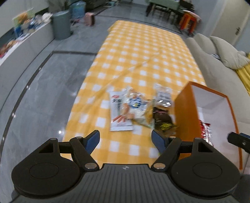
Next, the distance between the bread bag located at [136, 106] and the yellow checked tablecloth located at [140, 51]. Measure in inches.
14.4 inches
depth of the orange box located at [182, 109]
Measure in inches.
13.4 inches
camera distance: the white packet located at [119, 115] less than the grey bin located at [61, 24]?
Yep
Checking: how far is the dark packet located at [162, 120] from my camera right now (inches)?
13.3 inches
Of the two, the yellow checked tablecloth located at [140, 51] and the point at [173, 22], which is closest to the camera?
The yellow checked tablecloth located at [140, 51]
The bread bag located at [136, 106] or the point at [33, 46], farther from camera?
The point at [33, 46]
